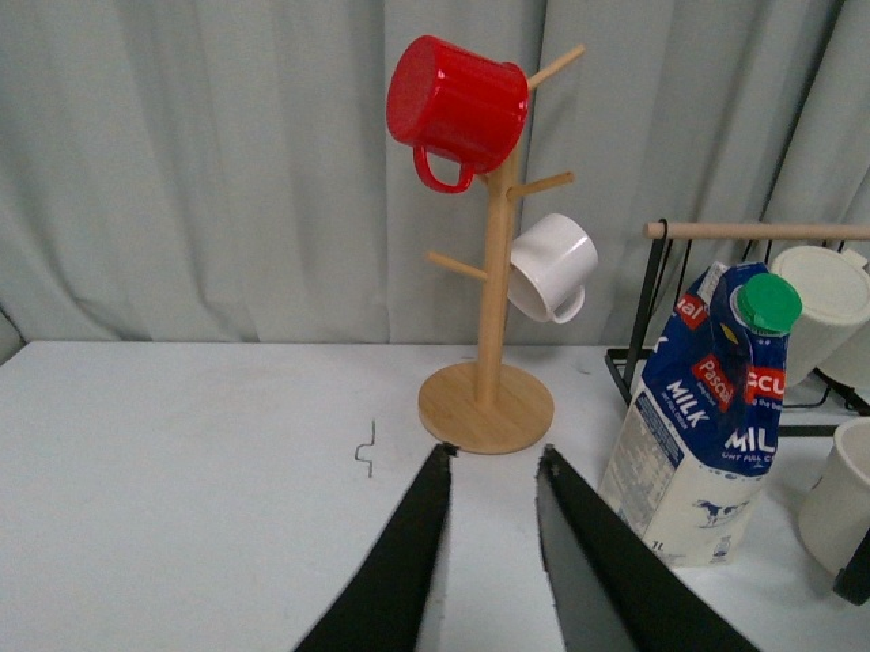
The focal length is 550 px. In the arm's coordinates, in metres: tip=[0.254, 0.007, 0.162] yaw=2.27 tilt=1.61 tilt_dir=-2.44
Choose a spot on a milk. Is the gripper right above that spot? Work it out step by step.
Milk: pixel (706, 421)
Where the gripper would land: below the picture
Offset right in the picture ~ 0.156 m
Offset up in the picture ~ 0.177 m
Picture right, in the arm's axes = (cos(yaw), sin(yaw)) = (cos(2.27), sin(2.27)) = (-0.644, 0.765)
Picture up, in the arm's axes = (-sin(yaw), cos(yaw)) = (-0.765, -0.644)
Move = offset right * picture right + offset up * picture up = 0.156 * (-0.644, 0.765) + 0.177 * (-0.765, -0.644) = (-0.236, 0.005) m
Goal = tip + move = (0.254, 0.007) + (-0.236, 0.005) = (0.018, 0.012) m
Length of the move = sqrt((-0.236)**2 + 0.005**2) = 0.236 m
Lined up (within 0.02 m)? 0.236 >= 0.02, so no
